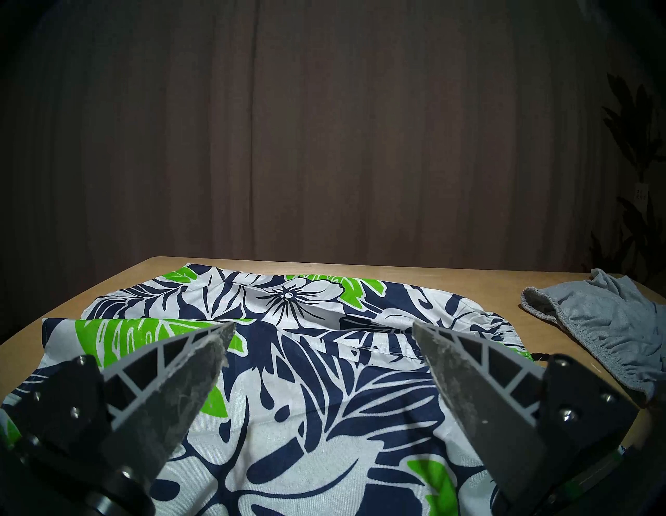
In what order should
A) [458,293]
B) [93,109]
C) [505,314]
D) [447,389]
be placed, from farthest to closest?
1. [93,109]
2. [458,293]
3. [505,314]
4. [447,389]

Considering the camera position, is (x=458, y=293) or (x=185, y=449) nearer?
(x=185, y=449)

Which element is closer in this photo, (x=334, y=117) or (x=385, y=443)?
(x=385, y=443)

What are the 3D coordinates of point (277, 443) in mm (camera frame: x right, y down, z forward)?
(-27, 103, 128)

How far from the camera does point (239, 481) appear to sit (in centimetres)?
11.1

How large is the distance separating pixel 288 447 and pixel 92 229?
1.36 metres

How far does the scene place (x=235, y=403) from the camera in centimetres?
15.2

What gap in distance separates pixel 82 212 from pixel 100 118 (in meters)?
0.42

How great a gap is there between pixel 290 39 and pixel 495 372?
1139mm

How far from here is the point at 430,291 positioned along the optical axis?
11.87 inches

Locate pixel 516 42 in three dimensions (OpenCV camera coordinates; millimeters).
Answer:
(767, -871, 781)

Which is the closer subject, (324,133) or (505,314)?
(505,314)

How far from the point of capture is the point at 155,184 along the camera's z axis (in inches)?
36.97

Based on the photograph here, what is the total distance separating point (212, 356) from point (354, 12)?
1188mm

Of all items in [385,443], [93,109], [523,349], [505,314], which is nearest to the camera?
[385,443]

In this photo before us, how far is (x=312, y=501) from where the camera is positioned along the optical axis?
0.331ft

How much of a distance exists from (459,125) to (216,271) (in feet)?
3.21

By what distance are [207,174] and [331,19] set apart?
2.457 feet

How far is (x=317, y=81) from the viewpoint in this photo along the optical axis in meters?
0.87

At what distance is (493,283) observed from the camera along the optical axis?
443 millimetres

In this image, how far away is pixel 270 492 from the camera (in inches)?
4.17

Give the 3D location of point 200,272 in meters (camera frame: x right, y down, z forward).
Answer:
(-0.203, 0.026, 0.394)

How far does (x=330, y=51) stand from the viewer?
33.06 inches
